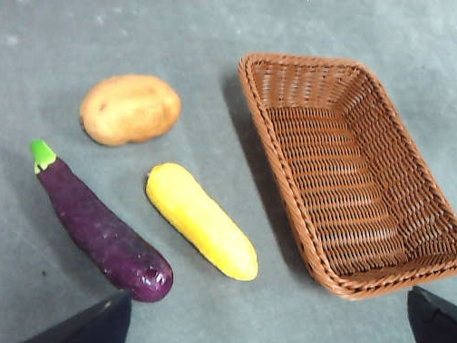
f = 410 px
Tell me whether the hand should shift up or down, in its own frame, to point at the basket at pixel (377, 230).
The gripper should go down.
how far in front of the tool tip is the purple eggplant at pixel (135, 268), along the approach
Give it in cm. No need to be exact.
About 17 centimetres.
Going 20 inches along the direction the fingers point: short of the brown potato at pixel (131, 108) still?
No
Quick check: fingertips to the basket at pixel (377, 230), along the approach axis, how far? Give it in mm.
319 millimetres forward.
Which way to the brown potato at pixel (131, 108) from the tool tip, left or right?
Looks like left.
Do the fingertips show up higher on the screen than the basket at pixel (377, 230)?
No.
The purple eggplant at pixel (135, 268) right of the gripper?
No
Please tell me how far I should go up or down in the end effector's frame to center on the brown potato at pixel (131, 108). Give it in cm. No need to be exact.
It's 3 centimetres up.
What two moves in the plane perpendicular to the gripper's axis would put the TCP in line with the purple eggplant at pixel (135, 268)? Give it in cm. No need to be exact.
Move 10 centimetres left and 7 centimetres down.
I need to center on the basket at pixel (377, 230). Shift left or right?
My answer: right.
